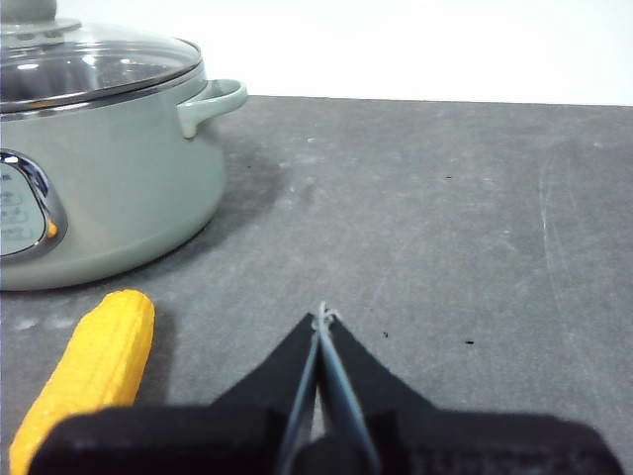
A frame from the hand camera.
Depth to the corn at <90, 372>, please.

22.4 centimeters

I want the one farther from the camera, the pot at <98, 187> or pixel <106, 355>.

The pot at <98, 187>

Give me the range from the camera to pixel <537, 406>.

24.3 centimeters

what's the real distance the pot at <98, 187> to the dark table at <474, 219>

30.5 centimeters

